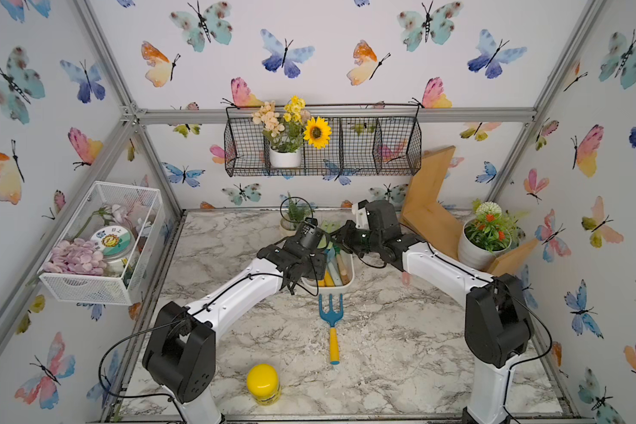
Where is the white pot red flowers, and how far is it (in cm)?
(491, 232), 84.1 cm
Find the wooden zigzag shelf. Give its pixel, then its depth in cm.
(439, 226), 108.9 cm
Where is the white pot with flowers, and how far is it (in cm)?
(284, 131), 87.5 cm
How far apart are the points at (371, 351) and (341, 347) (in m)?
0.082
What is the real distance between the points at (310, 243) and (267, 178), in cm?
56.6
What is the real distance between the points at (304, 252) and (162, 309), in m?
0.290
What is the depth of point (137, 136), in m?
0.991
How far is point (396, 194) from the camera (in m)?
1.224
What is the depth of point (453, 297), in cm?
58.3
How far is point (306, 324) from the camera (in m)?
0.945
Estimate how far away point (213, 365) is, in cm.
48.8
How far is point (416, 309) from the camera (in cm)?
98.2
